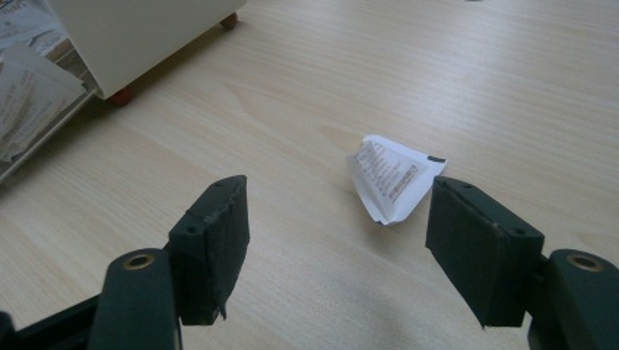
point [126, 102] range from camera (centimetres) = 22.1
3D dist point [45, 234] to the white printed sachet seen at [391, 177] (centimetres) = 17.8
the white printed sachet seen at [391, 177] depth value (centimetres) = 16.2
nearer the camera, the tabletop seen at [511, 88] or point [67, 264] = point [67, 264]
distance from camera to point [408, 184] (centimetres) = 16.4
